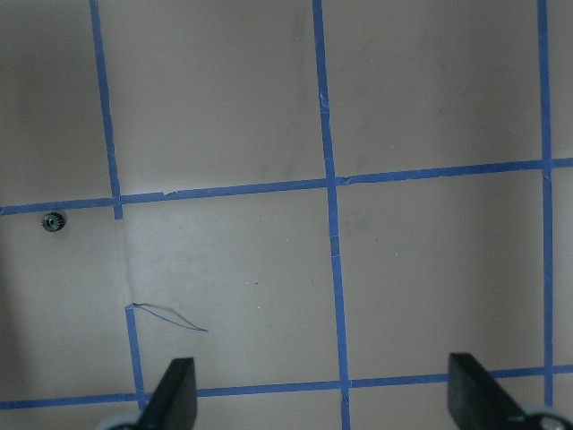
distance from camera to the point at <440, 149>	18.1 inches
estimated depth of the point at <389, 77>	17.9 inches
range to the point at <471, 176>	18.2 inches
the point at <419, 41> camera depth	17.6 inches
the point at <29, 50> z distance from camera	18.2 inches
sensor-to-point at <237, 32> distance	17.8 inches
